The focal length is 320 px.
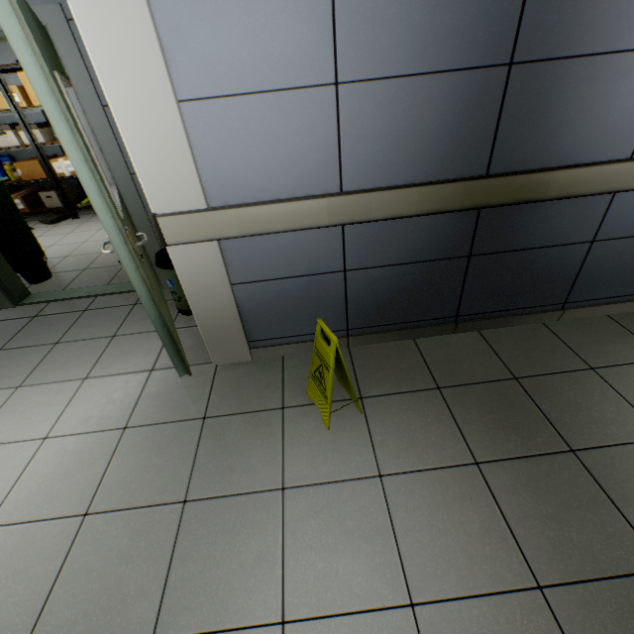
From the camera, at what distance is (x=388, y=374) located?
7.07 ft

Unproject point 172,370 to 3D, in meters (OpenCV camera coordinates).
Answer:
(-1.08, 0.40, 2.38)

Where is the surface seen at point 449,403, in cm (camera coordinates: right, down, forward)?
(81, 53, 193)

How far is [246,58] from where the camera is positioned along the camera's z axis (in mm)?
1380

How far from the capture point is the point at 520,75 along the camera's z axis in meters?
1.50

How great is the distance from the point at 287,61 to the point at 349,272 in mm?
1117

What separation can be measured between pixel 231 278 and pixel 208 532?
1.36 m

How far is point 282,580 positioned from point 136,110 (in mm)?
2135

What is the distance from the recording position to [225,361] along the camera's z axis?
237 centimetres

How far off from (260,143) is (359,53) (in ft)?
1.91

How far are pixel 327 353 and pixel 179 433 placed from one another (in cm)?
106

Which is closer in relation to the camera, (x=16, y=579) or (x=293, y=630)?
(x=293, y=630)

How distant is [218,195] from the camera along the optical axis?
170 centimetres

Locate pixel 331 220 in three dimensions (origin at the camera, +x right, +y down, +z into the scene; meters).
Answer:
(0.08, -0.54, 1.78)

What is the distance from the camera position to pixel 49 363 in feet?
8.46

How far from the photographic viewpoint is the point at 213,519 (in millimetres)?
1529

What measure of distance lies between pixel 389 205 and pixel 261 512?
5.65 ft

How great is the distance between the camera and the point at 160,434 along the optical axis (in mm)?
1940

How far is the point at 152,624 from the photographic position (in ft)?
4.08

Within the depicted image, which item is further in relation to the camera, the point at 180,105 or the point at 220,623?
the point at 180,105

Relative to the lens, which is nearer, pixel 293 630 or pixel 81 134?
pixel 293 630
